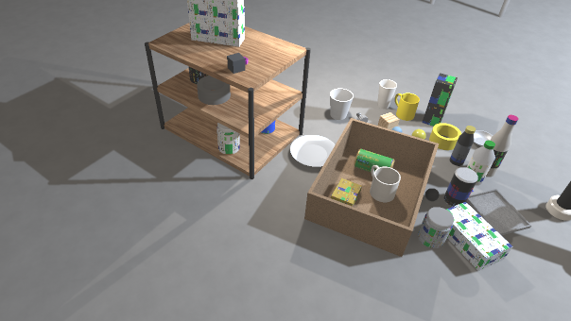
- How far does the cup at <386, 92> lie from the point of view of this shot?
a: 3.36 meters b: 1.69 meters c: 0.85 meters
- b: 1.69 meters
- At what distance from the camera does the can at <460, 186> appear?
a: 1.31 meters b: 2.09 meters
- a: 1.31 meters
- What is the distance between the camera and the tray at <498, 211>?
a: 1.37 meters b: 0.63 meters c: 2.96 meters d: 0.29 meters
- a: 1.37 meters
